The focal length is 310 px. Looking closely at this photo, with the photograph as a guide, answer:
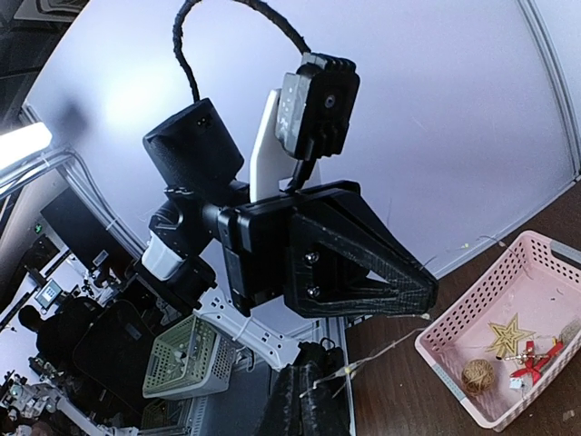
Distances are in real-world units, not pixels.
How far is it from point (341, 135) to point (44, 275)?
3.692 m

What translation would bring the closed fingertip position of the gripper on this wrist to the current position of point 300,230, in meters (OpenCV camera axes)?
(0.001, -0.047, 0.061)

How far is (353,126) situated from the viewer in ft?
1.802

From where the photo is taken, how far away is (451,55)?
18.69 inches

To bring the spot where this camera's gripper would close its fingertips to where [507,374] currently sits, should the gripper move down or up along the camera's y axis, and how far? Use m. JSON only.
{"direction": "down", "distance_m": 0.196}

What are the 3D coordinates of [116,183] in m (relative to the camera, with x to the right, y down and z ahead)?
(-0.399, -0.073, 0.609)

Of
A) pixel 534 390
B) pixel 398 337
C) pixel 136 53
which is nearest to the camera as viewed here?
pixel 534 390

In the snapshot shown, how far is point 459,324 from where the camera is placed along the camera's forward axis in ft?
1.536

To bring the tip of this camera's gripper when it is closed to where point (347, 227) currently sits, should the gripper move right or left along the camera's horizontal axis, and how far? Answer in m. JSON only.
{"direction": "right", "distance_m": 0.023}

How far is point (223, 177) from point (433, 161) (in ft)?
1.603

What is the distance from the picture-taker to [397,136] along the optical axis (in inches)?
21.81

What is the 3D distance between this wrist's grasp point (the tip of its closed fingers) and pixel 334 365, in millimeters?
588

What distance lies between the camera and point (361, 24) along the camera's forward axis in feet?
1.513

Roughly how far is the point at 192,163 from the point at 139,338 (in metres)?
1.494

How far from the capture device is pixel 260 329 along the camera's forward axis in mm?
514

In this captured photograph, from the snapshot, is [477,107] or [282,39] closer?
[282,39]

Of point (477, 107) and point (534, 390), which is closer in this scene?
point (534, 390)

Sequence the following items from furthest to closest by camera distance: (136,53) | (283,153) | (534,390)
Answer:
1. (136,53)
2. (534,390)
3. (283,153)

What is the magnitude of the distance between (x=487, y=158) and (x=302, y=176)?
0.565 meters

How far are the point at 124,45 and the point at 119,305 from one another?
1300 millimetres

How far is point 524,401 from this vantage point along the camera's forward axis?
27.8 centimetres

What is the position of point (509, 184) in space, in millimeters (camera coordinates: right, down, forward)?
(489, -70, 582)

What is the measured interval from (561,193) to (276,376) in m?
0.820

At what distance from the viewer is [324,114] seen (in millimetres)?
149

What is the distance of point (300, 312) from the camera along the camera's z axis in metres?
0.170

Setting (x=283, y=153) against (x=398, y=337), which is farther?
(x=398, y=337)

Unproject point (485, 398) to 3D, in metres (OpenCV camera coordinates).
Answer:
(0.297, 0.285, 0.359)
